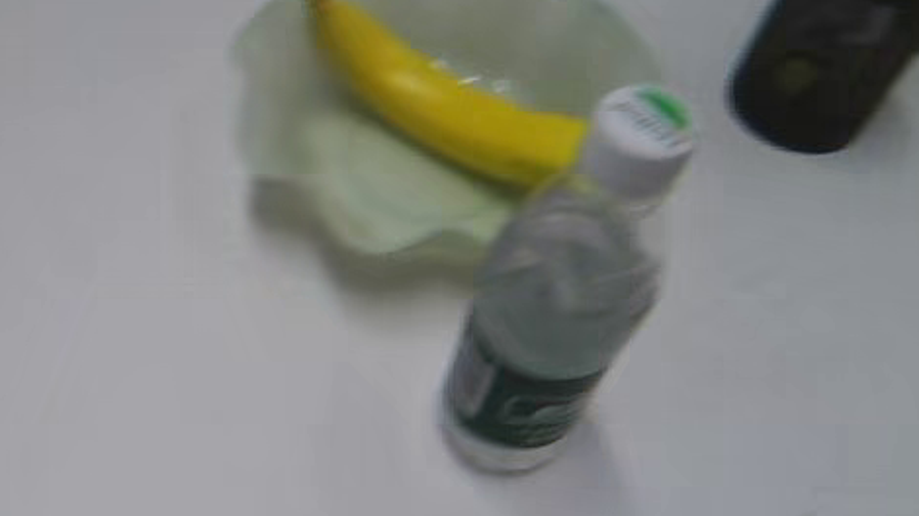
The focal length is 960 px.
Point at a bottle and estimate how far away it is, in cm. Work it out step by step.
Pixel: (568, 280)
Endpoints: (501, 233), (639, 322)
Apparent span = √((639 - 501)² + (322 - 233)²) = 164 px
Physical span ≈ 5.5 cm
Distance = focal length · physical span / apparent span = 960 · 5.5 / 164 = 32.2 cm
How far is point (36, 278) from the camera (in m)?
0.44
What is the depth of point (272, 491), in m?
0.39
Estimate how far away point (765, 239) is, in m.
0.49
